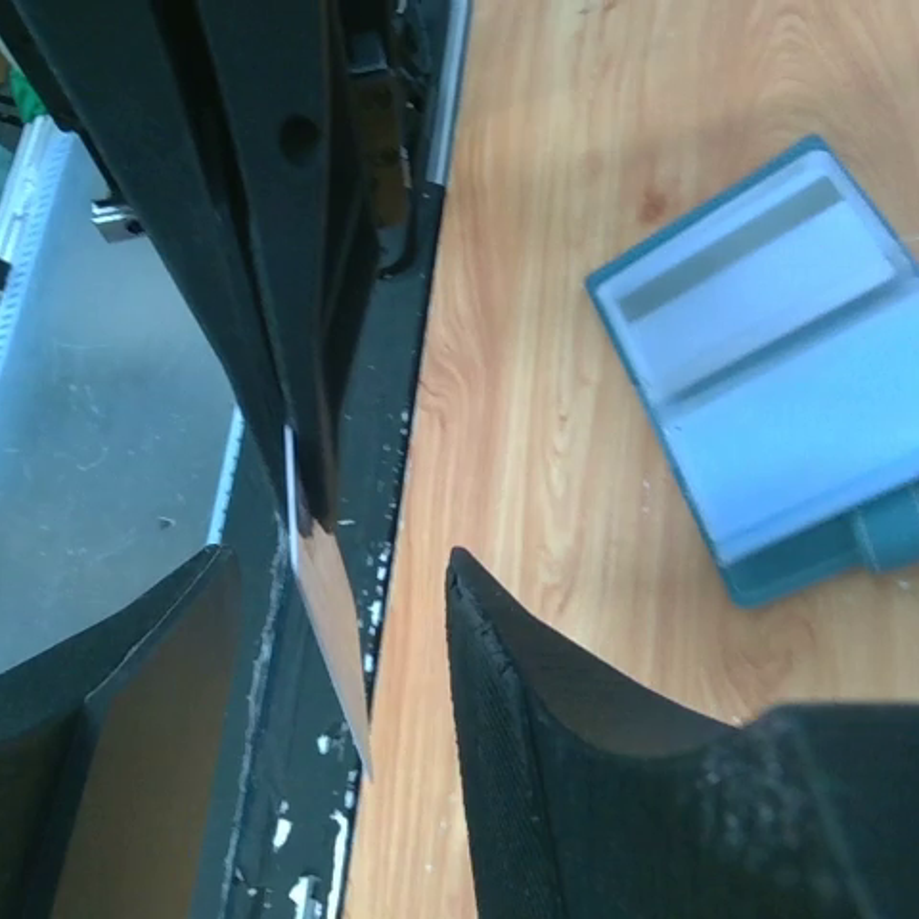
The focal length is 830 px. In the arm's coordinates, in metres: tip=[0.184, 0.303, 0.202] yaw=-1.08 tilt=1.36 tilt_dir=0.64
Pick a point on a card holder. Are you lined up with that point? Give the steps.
Card holder: pixel (818, 393)
Going straight down, the gripper lands at: (667, 698)
Offset right in the picture ≈ 0.070 m
Offset up in the picture ≈ 0.092 m
Picture right, in the arm's axes = (cos(yaw), sin(yaw)) = (cos(-1.08), sin(-1.08)) = (0.471, -0.882)
Picture up, in the arm's axes = (-sin(yaw), cos(yaw)) = (0.882, 0.471)
Move = offset right × picture right + offset up × picture up = 0.070 × (0.471, -0.882) + 0.092 × (0.882, 0.471) = (0.114, -0.018) m
Goal = tip + move = (0.184, 0.303) + (0.114, -0.018) = (0.298, 0.285) m
Distance to move = √(0.114² + (-0.018)²) = 0.115 m
Lined up (within 0.02 m)? 0.115 ≥ 0.02, so no
